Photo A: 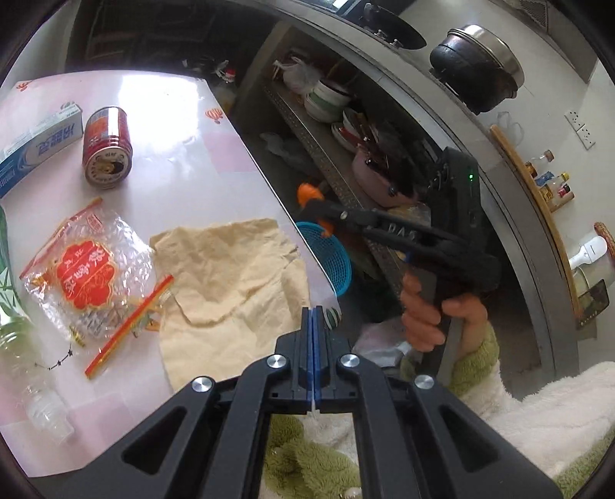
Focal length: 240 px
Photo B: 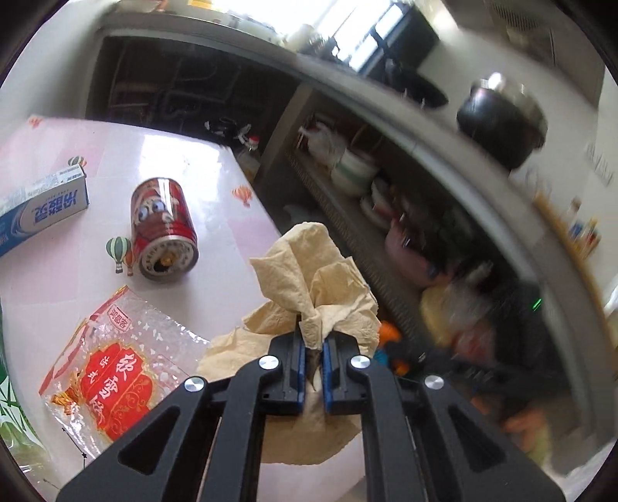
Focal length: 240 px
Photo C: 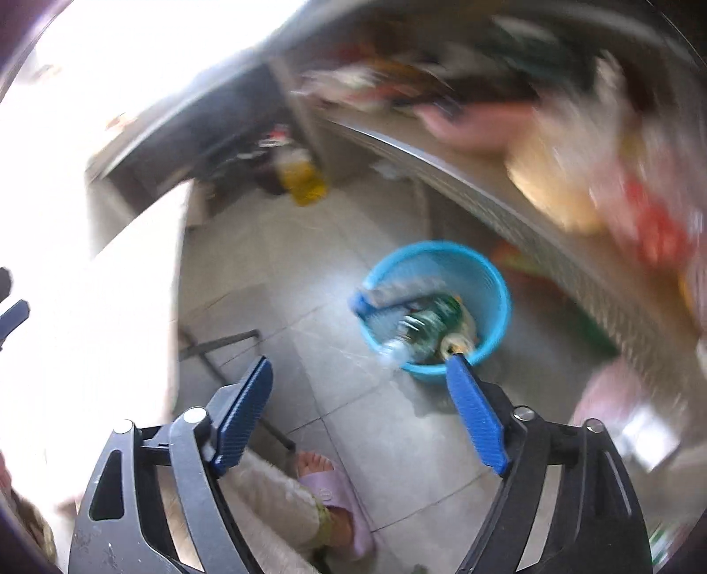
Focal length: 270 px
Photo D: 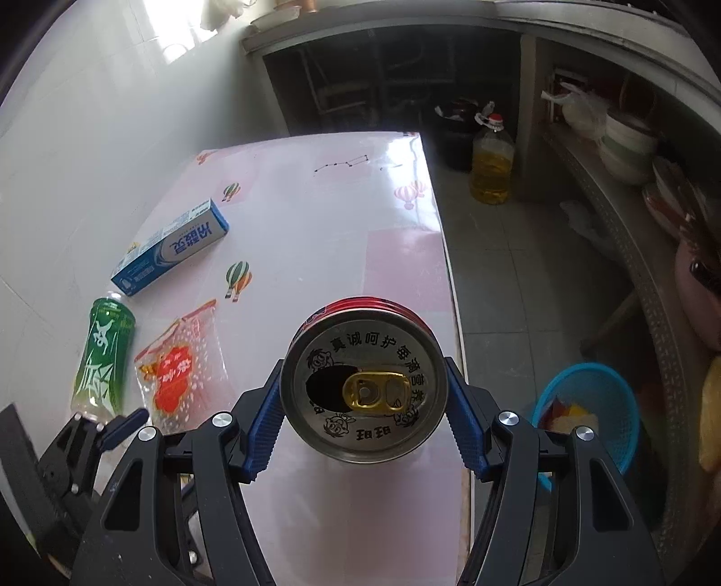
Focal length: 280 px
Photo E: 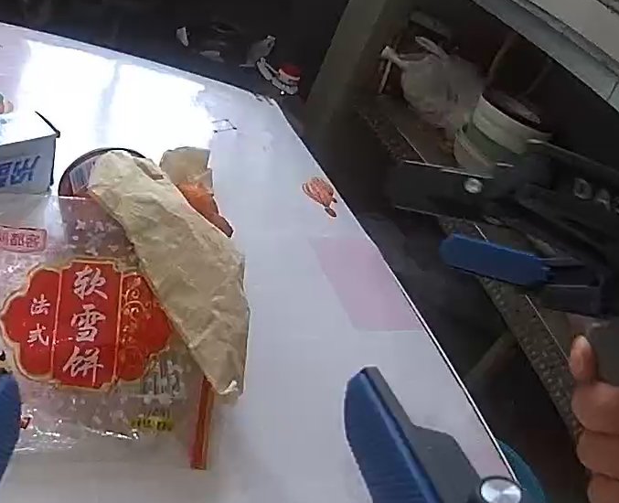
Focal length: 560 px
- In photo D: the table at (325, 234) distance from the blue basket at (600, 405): 599 millimeters
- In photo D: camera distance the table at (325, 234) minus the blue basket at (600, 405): -122 millimeters
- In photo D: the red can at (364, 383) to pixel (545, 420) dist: 520 millimeters
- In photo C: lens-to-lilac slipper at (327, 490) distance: 433 millimeters
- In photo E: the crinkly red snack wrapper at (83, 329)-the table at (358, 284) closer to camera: The crinkly red snack wrapper
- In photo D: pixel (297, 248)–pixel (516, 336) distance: 580 millimeters
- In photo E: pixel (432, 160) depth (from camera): 973 millimeters
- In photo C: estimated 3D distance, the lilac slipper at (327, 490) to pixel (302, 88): 1104 millimeters
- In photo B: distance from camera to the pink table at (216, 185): 328 millimeters
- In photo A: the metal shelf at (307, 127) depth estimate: 723 millimeters
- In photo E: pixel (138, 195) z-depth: 248 millimeters
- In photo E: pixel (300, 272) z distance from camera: 383 millimeters
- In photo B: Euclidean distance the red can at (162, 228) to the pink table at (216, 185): 191 millimeters
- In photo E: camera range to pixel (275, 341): 324 millimeters
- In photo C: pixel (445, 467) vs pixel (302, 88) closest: Pixel (445, 467)
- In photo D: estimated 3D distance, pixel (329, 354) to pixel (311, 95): 1460 millimeters
